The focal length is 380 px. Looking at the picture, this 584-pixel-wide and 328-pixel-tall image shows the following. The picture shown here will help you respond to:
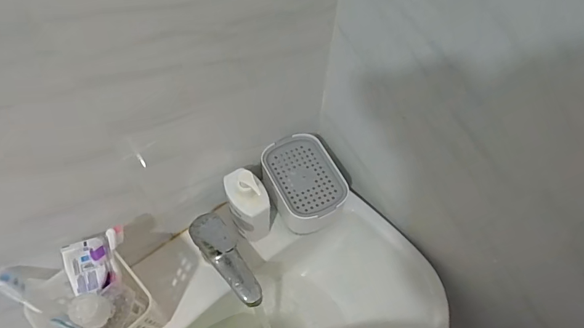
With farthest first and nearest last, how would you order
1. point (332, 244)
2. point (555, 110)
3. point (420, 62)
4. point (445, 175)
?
point (332, 244) → point (445, 175) → point (420, 62) → point (555, 110)

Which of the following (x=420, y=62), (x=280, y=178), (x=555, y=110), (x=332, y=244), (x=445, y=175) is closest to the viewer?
(x=555, y=110)

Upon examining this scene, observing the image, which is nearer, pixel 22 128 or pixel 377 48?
pixel 22 128

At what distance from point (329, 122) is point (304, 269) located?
0.26 metres

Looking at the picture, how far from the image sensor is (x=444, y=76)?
1.304 ft

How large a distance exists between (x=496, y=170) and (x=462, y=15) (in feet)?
0.54

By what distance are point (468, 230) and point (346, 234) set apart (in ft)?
0.67

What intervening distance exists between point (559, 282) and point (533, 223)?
3.12 inches

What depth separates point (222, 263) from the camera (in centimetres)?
53.3

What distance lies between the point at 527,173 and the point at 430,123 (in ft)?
0.39

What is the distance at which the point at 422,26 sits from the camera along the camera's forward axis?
38.4 cm

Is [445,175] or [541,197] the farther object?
[445,175]

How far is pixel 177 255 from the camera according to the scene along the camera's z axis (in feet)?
1.87

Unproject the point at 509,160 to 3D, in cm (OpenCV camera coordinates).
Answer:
(22.2, -0.4, 38.4)

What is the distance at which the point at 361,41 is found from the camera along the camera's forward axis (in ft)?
1.51

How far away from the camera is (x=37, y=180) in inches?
15.16

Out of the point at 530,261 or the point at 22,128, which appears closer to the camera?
the point at 22,128

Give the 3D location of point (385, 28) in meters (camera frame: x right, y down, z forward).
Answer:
(0.103, -0.148, 0.420)

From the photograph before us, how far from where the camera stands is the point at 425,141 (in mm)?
476

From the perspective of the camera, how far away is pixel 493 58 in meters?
0.34

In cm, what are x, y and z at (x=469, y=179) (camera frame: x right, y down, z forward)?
(20.9, 1.8, 44.3)

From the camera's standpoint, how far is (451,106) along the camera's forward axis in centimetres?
41.0

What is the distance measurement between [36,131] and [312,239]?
433mm
